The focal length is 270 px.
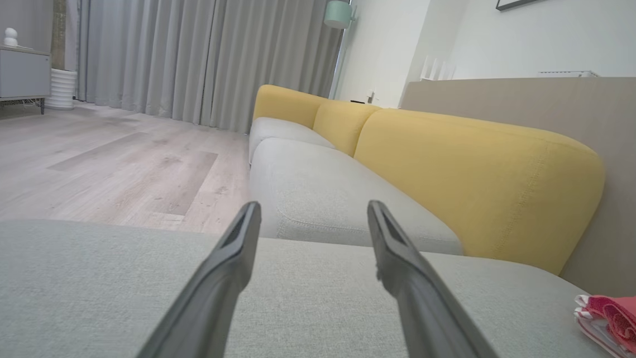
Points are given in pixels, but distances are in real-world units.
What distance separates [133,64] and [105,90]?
437mm

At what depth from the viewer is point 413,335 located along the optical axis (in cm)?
6.5

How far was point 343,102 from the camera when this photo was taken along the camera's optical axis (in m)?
2.268

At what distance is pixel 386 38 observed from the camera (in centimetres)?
230.5

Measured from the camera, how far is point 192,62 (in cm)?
321.2

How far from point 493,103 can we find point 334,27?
8.115 ft

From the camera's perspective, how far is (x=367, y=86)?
8.344ft

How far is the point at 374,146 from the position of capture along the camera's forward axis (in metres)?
1.500

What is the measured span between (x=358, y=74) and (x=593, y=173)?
235.6 centimetres

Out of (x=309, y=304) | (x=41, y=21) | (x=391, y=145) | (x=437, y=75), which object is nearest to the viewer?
(x=309, y=304)

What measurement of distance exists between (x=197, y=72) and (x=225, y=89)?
0.357 meters

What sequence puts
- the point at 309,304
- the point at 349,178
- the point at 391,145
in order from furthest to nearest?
the point at 391,145 → the point at 349,178 → the point at 309,304

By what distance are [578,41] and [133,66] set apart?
12.568 ft

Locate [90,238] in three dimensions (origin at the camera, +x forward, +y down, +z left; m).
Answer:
(0.332, 0.076, 0.292)

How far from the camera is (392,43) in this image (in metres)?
2.190

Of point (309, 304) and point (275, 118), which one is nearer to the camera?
point (309, 304)

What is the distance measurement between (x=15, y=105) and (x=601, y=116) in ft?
12.170

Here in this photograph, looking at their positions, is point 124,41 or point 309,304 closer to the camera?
point 309,304

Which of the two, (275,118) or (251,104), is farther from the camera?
(251,104)

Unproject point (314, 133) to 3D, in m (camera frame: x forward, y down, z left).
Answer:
(2.264, -0.373, 0.029)

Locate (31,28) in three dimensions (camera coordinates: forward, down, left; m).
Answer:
(2.215, -1.322, 2.504)

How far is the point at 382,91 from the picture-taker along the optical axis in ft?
7.330

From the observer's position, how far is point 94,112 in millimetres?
2631
